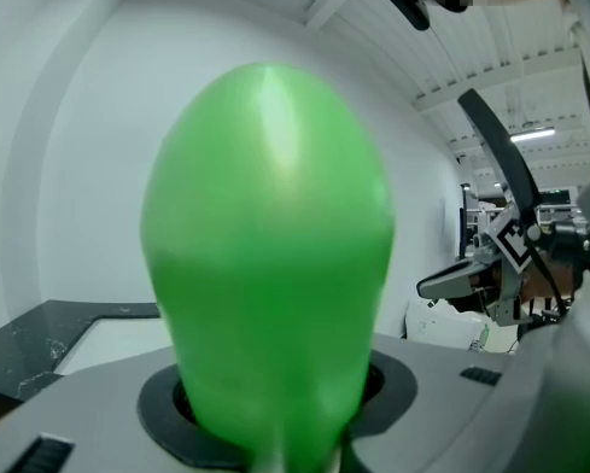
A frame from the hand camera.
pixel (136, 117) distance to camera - 45.8 cm
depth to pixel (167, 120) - 52.4 cm
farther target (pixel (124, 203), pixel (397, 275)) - pixel (397, 275)
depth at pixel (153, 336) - 36.6 cm
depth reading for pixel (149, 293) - 52.0 cm
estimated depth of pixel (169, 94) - 51.5 cm
